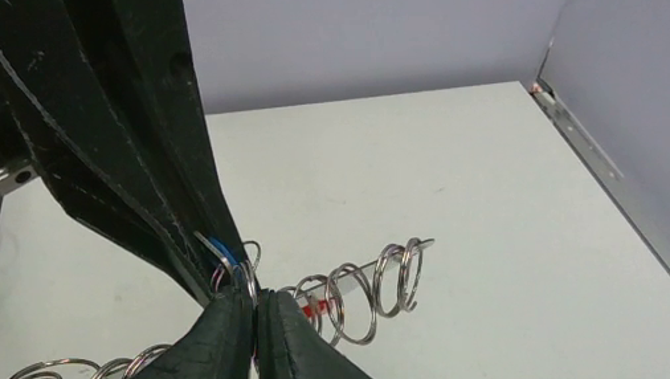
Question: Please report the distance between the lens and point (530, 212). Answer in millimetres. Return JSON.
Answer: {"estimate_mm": 679}

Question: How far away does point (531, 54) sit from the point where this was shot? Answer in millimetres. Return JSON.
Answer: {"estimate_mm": 867}

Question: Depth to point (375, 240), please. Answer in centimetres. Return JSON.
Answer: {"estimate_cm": 63.2}

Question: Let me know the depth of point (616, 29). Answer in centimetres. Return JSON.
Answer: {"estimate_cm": 73.8}

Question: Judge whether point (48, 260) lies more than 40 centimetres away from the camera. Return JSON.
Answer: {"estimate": true}

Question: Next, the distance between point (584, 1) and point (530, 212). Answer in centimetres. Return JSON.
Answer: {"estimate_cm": 30.1}

